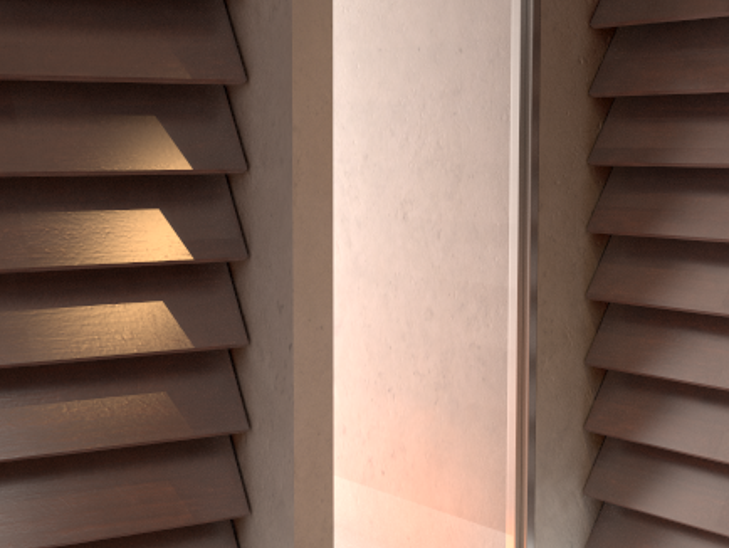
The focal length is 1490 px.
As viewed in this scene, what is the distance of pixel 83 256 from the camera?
301 centimetres

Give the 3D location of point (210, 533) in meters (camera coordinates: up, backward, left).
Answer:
(-0.58, -3.31, 0.34)

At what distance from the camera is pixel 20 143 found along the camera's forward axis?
9.66 ft

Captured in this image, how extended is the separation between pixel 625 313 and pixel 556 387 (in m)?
0.28

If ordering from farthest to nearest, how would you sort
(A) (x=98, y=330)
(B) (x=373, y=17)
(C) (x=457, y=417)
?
(C) (x=457, y=417) → (B) (x=373, y=17) → (A) (x=98, y=330)

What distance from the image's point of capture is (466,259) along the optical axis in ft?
13.2

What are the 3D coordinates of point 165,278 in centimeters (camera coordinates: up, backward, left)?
(-1, -321, 43)

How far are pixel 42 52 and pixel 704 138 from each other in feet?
5.86

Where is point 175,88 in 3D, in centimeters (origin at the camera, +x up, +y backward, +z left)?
(40, -321, 41)

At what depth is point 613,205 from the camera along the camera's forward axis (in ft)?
13.7

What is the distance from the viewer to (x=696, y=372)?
12.9 ft

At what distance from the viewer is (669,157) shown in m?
3.95

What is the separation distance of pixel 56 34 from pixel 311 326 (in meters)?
0.79

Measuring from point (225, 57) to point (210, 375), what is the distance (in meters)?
0.69

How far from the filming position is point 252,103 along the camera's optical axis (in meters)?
3.19

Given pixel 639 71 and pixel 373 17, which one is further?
pixel 639 71

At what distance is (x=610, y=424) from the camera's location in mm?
4196

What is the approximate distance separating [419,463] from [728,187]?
1083mm

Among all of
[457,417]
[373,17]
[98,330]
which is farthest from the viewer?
[457,417]

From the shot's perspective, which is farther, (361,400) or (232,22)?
(361,400)

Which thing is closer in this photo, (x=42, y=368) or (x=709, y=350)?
(x=42, y=368)

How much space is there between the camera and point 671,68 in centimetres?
397

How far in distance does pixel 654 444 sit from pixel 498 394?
44 cm
